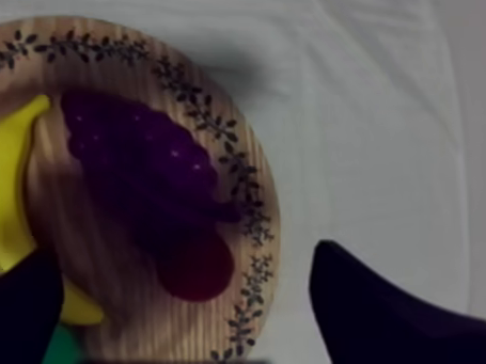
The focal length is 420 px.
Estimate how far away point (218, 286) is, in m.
0.25
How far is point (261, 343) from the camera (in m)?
0.29
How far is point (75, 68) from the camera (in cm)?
25.7
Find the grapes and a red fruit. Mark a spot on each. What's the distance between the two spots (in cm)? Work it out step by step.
Grapes: pixel (136, 167), depth ≈ 22.8 cm
Red fruit: pixel (196, 263), depth ≈ 24.7 cm
Difference across the image ≈ 6.7 cm
Depth difference = 24.7 - 22.8 = 1.9 cm
Straight-line distance = √(difference across the image² + depth difference²) = √(6.7² + 1.9²) = 7.0 cm
